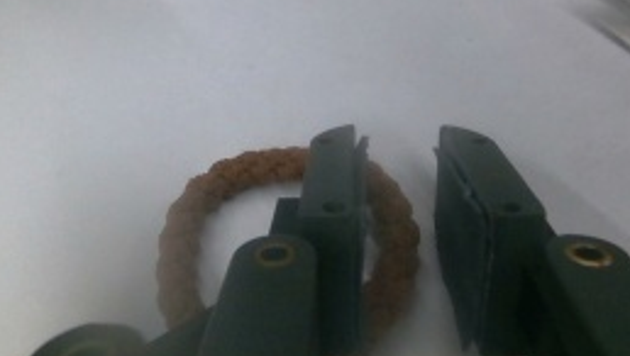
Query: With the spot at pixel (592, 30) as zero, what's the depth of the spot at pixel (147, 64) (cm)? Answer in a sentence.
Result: Along the optical axis, the spot at pixel (147, 64) is offset behind the spot at pixel (592, 30) by 2.3 centimetres.
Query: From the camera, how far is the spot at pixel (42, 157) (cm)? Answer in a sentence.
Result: The estimated depth of the spot at pixel (42, 157) from the camera is 14.2 centimetres.
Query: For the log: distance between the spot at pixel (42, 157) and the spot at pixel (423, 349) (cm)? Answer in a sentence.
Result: The 3D distance between the spot at pixel (42, 157) and the spot at pixel (423, 349) comes to 10.6 centimetres.
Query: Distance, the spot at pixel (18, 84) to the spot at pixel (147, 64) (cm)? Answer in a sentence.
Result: From the spot at pixel (18, 84) to the spot at pixel (147, 64) it is 3.9 centimetres.
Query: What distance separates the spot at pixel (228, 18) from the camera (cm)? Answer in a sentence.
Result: The depth of the spot at pixel (228, 18) is 15.1 centimetres.
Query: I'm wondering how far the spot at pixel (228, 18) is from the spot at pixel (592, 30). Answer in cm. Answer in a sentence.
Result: The distance separating the spot at pixel (592, 30) and the spot at pixel (228, 18) is roughly 9.8 centimetres.
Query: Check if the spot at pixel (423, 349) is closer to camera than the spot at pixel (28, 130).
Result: yes
